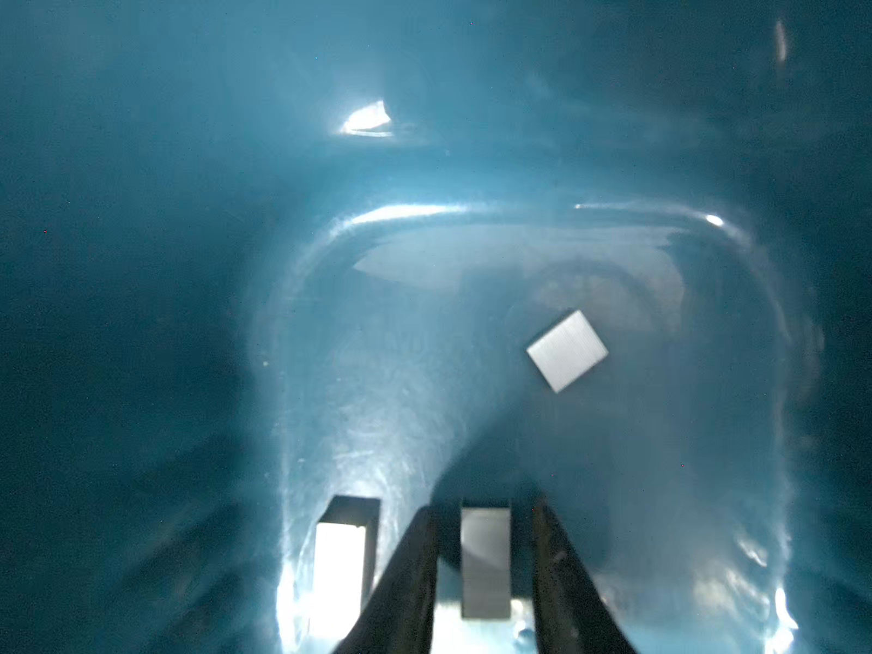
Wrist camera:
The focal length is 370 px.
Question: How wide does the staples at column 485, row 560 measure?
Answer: around 0.013 metres

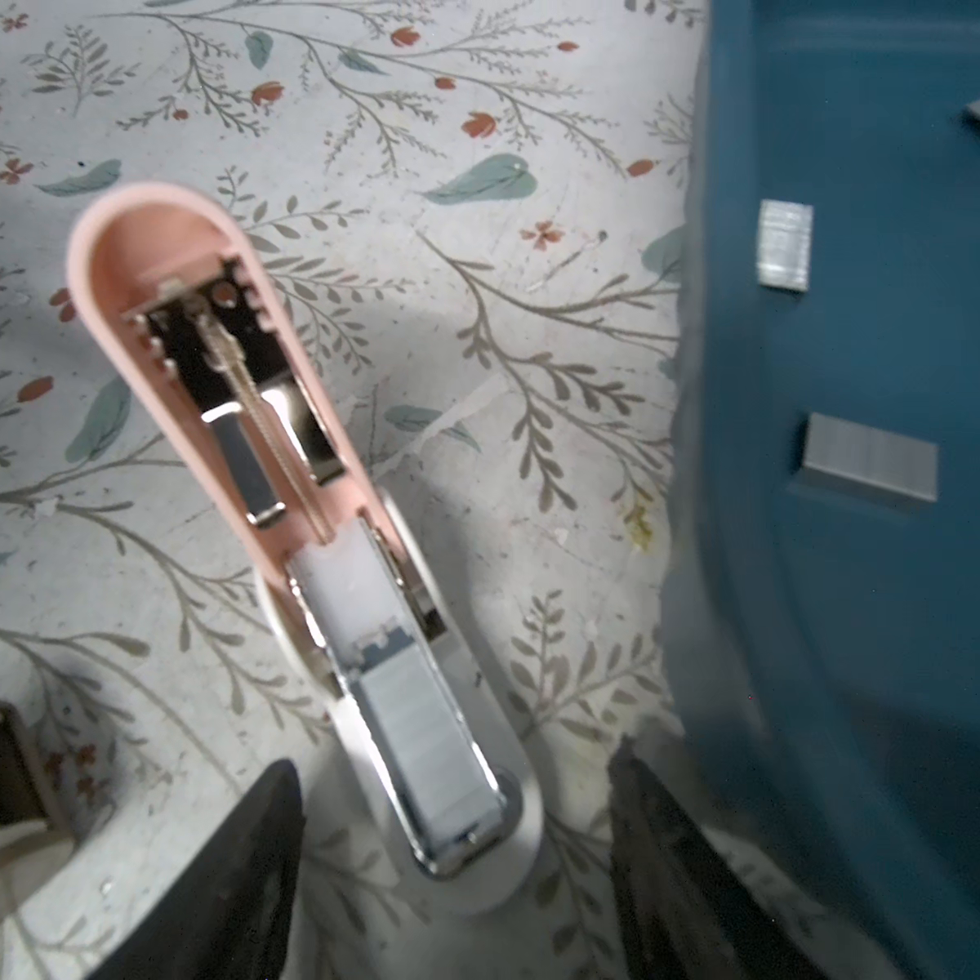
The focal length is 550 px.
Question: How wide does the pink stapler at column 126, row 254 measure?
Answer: around 0.026 metres

